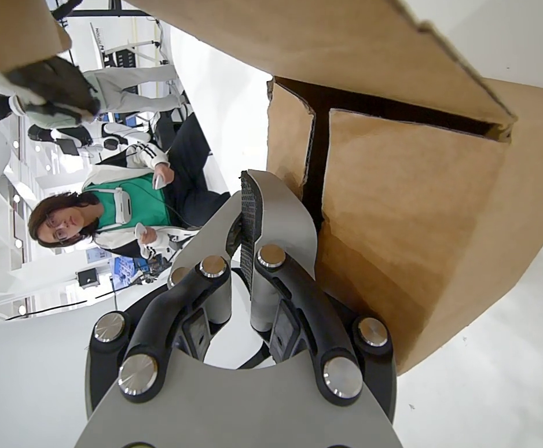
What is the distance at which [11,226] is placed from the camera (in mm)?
3429

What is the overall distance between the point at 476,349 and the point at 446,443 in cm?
8.0

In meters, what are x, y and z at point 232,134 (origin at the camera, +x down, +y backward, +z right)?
(-0.116, -0.365, -0.062)

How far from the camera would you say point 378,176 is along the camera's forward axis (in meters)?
0.079

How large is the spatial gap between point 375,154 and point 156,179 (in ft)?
3.853

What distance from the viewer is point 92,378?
0.211ft

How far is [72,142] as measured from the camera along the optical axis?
2.006 m

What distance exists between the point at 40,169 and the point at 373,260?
4949mm

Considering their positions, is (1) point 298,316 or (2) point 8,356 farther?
(2) point 8,356

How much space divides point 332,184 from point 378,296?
38 millimetres

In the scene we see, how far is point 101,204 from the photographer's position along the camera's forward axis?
107.1 cm

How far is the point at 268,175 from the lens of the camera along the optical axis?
0.111 meters

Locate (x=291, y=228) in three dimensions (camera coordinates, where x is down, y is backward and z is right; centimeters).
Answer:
(0.3, -9.3, 0.4)

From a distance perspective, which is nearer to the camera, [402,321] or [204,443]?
[204,443]

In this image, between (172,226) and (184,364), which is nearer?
(184,364)

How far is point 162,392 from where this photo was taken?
2.34 inches

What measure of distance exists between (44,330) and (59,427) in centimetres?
12.3

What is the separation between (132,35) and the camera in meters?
2.481

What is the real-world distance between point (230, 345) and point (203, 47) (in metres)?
0.432

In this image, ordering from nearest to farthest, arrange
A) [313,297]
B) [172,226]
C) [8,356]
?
[313,297], [8,356], [172,226]

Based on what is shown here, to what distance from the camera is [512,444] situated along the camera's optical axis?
14.9 cm

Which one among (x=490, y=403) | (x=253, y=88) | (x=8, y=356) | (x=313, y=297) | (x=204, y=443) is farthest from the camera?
(x=8, y=356)

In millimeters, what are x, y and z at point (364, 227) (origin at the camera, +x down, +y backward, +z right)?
(2, -88, 27)
